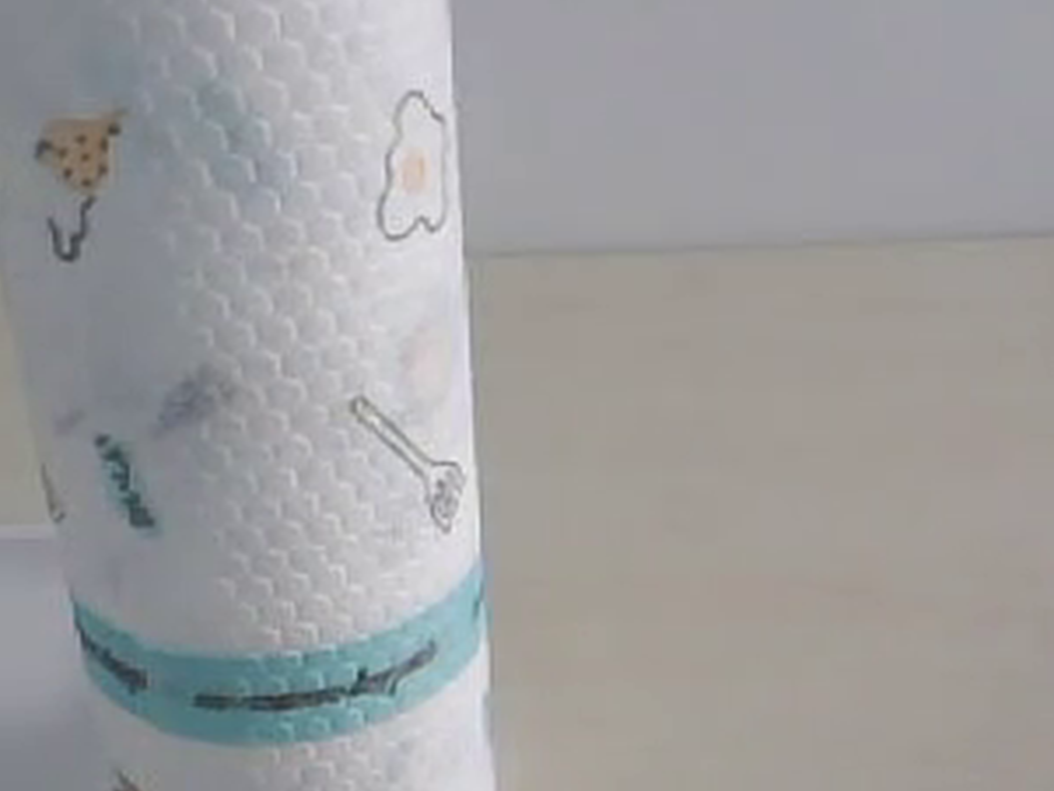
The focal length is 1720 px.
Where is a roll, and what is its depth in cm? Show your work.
Location: (246, 400)
Opposite edges: (41, 424), (471, 397)
Span in pixels = √((471 − 41)² + (424 − 397)²) = 431 px
Real span ≈ 7.7 cm
Distance = focal length × real span / span in pixels = 1720 × 7.7 / 431 = 30.7 cm
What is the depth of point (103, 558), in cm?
32.1
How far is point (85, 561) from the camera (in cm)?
32.5
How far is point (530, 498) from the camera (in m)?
0.532
